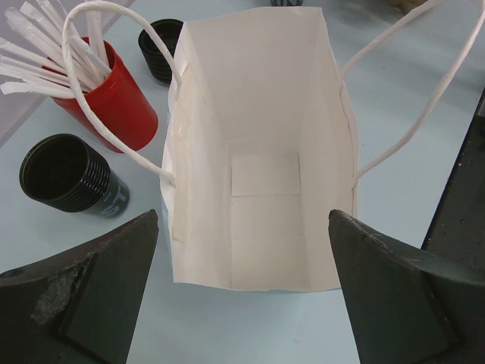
The sideways direction that takes the gripper away from the black cup at (66,176) is right.
The black cup at (66,176), when compared with the bag at (261,148) in the photo, sits on the left.
